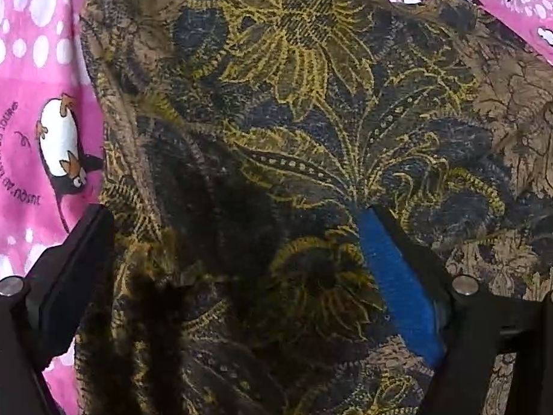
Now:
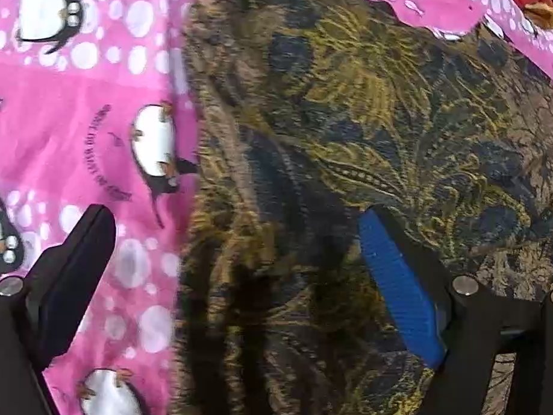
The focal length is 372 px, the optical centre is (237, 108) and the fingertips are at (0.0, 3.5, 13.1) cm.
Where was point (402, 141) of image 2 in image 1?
[340, 122]
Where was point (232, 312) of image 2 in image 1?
[136, 326]
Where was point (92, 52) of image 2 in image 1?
[0, 48]
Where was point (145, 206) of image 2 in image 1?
[52, 209]
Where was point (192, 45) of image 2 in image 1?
[89, 30]
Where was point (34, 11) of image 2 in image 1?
out of view
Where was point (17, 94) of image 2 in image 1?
out of view
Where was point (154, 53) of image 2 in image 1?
[55, 42]
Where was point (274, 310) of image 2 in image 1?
[189, 324]
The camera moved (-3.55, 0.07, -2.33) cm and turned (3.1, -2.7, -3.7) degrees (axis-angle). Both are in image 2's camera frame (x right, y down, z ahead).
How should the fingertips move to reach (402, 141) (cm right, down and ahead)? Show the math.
Match in image 1: (340, 122)
Lens distortion: too large to triangulate
Estimated depth ≈ 19.4 cm
Right of the camera ≈ 9.2 cm
Down from the camera ≈ 1.9 cm
Offset = (right, down, depth) - fingertips = (9.2, 1.9, 19.4) - (0.0, 3.5, 13.1) = (9.2, -1.6, 6.3) cm
Between the fingers? no
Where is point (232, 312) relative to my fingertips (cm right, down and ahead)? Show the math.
Match in image 1: (136, 326)
Lens distortion: too large to triangulate
Estimated depth ≈ 14.0 cm
Right of the camera ≈ -0.2 cm
Down from the camera ≈ 8.6 cm
Offset = (right, down, depth) - fingertips = (-0.2, 8.6, 14.0) - (0.0, 3.5, 13.1) = (-0.2, 5.1, 0.9) cm
Between the fingers? no
